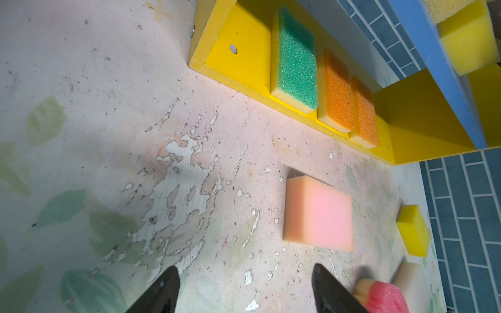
(1) Should someone behind the camera, looking the same way, grab the orange sponge located at (364, 134) with their right or left hand to avoid reaching across their body?
Solution: right
(2) If this image were spun half a turn, would the gripper appear right of the green-topped sponge located at (293, 87)?
Solution: yes
(3) If this photo were cut into a left photo and a right photo, which one, left or right, would the pink sponge located at (380, 296) mostly be missing from?
Solution: left
(4) Turn this picture through a full turn: is the orange sponge located at (364, 134) then on the left or right of it?
Solution: right
